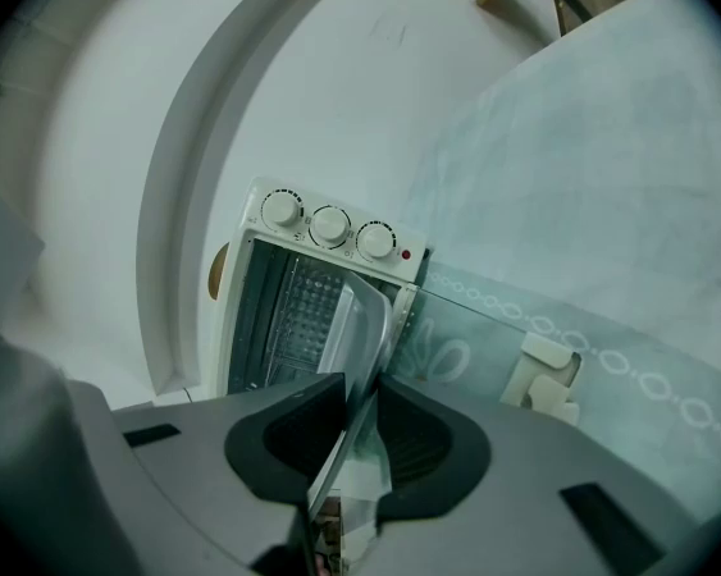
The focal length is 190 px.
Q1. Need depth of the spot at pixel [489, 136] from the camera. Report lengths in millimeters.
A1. Its depth is about 185 mm.

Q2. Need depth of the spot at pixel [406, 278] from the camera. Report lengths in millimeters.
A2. Its depth is about 244 mm.

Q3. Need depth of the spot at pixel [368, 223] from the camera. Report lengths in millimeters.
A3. Its depth is about 225 mm.

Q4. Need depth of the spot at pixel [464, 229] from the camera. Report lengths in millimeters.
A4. Its depth is about 207 mm.

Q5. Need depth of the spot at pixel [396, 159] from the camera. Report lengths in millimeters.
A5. Its depth is about 501 mm.

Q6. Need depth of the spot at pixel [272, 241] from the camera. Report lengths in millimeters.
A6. Its depth is about 221 mm.

